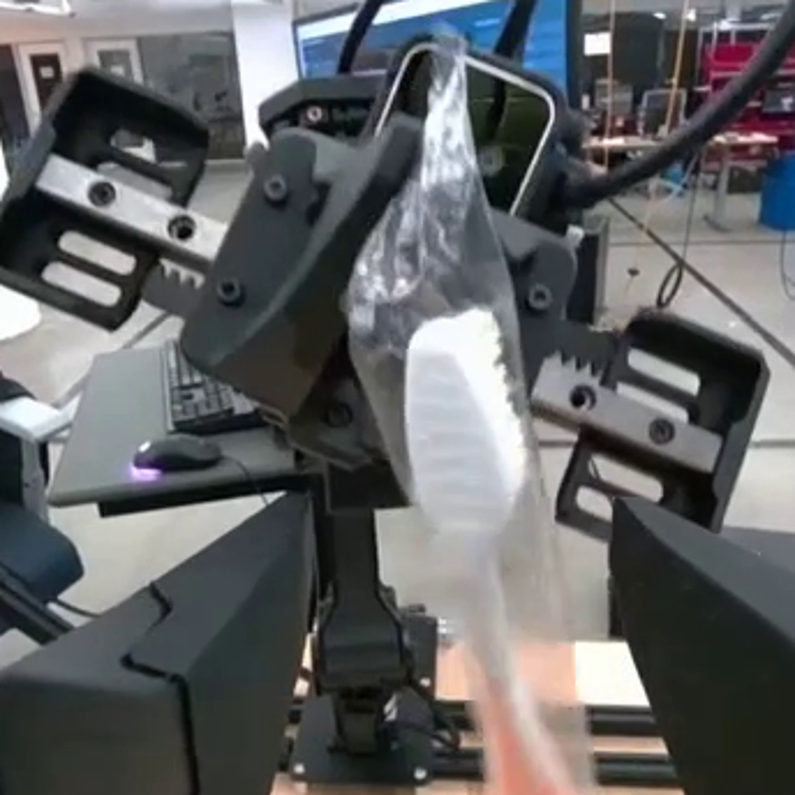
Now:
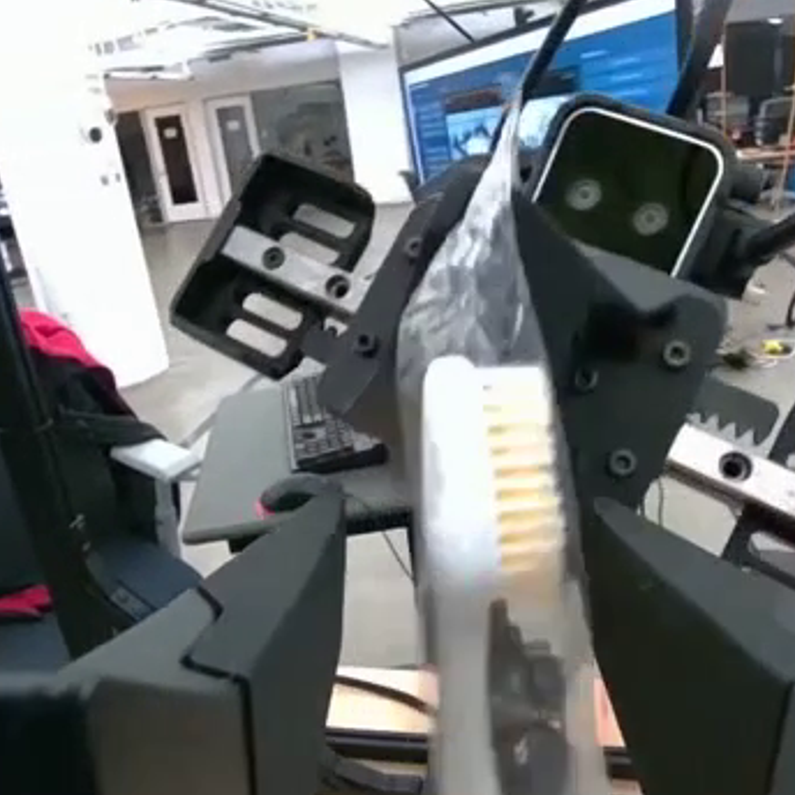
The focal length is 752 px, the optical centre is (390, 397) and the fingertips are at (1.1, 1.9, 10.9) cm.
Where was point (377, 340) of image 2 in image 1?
[243, 289]
